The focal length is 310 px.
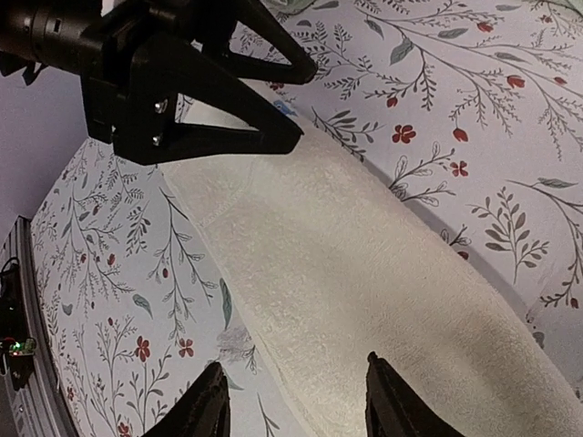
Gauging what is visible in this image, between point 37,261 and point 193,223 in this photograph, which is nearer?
point 193,223

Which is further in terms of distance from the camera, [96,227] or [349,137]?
[96,227]

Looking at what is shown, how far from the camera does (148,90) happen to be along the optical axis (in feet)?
0.343

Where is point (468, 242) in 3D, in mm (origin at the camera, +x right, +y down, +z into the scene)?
(98, 14, 154)

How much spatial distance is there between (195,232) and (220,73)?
0.145 metres

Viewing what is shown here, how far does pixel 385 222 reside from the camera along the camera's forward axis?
0.535 ft

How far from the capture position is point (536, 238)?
0.138 meters

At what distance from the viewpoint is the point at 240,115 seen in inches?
4.86

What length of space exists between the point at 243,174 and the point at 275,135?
0.299 ft

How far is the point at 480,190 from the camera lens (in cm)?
16.2

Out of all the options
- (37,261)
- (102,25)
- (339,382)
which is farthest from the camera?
(37,261)

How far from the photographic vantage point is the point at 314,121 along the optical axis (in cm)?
22.9

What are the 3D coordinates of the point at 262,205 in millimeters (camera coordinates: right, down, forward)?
(-20, -8, 208)

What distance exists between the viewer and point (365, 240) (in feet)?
0.544

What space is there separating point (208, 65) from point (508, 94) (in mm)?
203

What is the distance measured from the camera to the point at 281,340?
0.171m

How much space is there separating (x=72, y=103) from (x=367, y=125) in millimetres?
469

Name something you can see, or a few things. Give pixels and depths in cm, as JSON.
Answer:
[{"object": "cream towel", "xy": [364, 274], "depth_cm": 16.3}]
